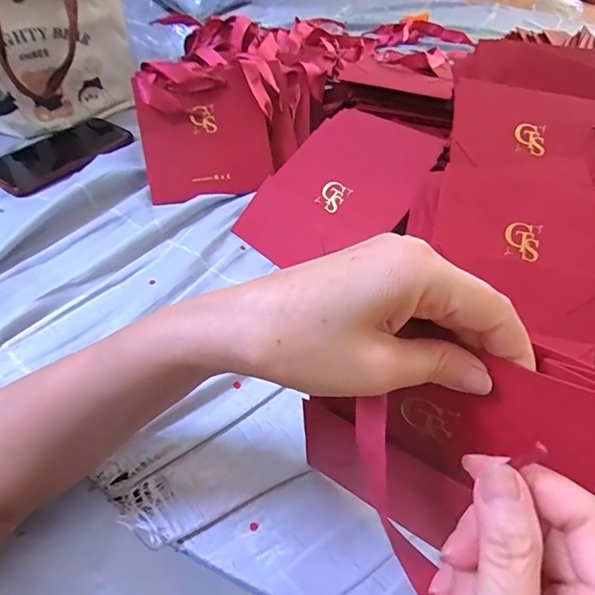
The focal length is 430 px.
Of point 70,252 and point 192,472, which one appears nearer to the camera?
point 192,472

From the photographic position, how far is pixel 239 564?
0.25m

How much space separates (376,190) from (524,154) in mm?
164

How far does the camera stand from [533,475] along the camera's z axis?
0.527 feet

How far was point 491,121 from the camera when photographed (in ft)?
1.31

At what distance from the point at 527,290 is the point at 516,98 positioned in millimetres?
202

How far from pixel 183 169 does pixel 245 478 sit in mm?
345

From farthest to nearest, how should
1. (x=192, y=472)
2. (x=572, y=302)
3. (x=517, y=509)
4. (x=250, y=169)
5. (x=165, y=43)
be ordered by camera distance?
(x=165, y=43), (x=250, y=169), (x=572, y=302), (x=192, y=472), (x=517, y=509)

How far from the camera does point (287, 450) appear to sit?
29.9cm

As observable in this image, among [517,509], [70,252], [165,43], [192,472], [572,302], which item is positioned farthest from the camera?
[165,43]

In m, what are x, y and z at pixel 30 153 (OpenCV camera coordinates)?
(-0.353, -0.189, 0.566)

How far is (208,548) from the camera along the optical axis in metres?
0.25

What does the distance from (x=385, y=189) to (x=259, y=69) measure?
0.650 ft

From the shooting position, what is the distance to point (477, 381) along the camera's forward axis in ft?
0.57

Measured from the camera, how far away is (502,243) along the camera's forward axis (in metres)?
0.34

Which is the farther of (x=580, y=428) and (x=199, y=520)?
(x=199, y=520)

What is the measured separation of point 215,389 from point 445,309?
21.4 centimetres

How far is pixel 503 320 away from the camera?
0.524ft

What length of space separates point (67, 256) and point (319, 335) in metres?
0.36

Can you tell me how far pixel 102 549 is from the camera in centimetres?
94.8

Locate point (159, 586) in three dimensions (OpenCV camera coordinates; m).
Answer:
(-0.300, 0.628, 0.933)

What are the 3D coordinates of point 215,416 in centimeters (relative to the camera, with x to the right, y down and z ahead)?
(-5.9, 8.6, 31.2)

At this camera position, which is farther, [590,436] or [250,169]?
[250,169]
